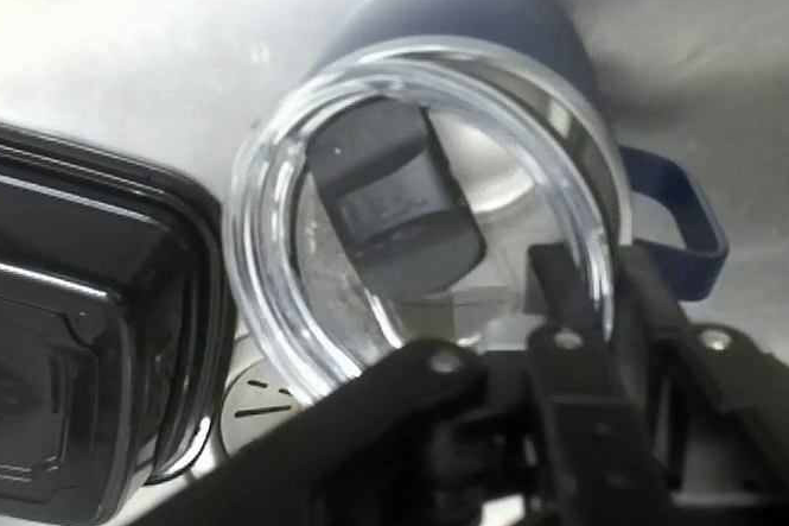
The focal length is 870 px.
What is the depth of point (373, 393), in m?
0.11
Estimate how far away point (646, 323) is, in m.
0.14
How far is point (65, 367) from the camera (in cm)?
28.4
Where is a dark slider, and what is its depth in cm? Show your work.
Pixel: (393, 197)
Opposite edges: (350, 108), (435, 293)
Size in pixels = √((435 - 350)² + (293 - 108)²) = 204 px
Actual size ≈ 4.6 cm
Distance = focal length × actual size / size in pixels = 870 × 4.6 / 204 = 19.6 cm
